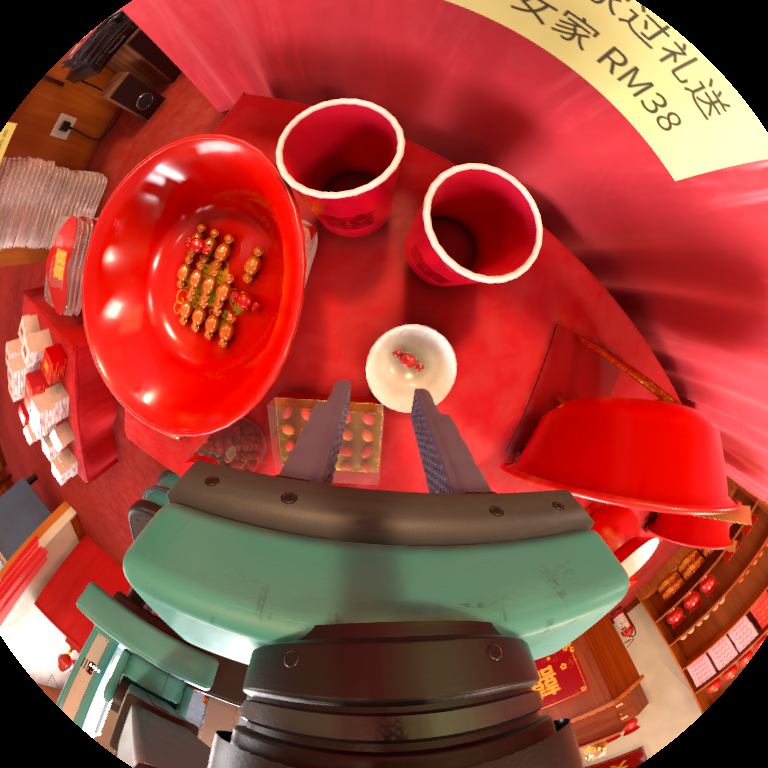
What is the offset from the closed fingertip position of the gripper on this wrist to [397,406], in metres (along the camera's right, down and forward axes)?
(0.020, 0.018, 0.157)

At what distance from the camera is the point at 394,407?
361mm

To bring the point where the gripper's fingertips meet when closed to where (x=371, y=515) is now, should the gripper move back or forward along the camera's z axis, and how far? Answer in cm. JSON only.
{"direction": "back", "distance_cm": 14.2}

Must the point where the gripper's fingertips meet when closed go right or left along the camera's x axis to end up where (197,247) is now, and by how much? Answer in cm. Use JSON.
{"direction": "left", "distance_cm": 24.4}

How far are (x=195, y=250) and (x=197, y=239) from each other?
15 millimetres

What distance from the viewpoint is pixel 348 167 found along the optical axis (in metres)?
0.292

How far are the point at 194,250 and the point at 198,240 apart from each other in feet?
0.048

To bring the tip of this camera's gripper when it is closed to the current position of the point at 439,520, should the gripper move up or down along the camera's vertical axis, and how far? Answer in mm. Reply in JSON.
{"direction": "down", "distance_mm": 24}

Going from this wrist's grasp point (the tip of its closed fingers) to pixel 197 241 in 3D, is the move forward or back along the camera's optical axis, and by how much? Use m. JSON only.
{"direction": "forward", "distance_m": 0.065}

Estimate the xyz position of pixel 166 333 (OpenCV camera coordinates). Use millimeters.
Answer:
(-337, -78, 332)

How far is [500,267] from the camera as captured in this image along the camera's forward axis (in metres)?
0.254

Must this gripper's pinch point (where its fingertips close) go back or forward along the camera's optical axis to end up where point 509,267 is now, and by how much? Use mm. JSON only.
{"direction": "forward", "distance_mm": 22}

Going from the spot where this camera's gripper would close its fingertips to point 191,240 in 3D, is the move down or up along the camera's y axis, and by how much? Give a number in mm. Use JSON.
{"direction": "up", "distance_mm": 204}

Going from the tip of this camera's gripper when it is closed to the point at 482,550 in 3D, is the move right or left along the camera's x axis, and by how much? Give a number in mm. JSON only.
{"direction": "right", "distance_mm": 26}

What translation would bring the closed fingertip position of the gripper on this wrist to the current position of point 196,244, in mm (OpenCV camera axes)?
(-245, -195, 66)

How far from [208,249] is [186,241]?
1.67 inches

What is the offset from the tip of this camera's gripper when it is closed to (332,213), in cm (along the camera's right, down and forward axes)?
(-4.8, -17.7, 2.2)

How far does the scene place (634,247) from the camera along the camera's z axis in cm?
28.1

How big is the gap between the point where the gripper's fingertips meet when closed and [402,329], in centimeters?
15.5

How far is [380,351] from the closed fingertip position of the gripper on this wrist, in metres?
0.175
